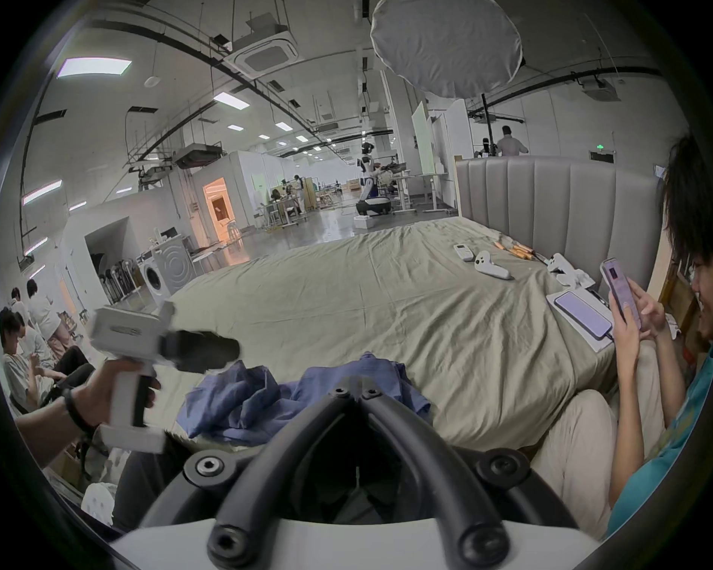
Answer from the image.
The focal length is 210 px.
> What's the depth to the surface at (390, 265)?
around 752 millimeters
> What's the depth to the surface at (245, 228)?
around 6654 millimeters
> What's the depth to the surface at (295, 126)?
around 6045 millimeters
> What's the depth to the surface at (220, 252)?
around 5148 millimeters
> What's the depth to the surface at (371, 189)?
around 4151 millimeters
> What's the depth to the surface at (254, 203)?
around 6427 millimeters
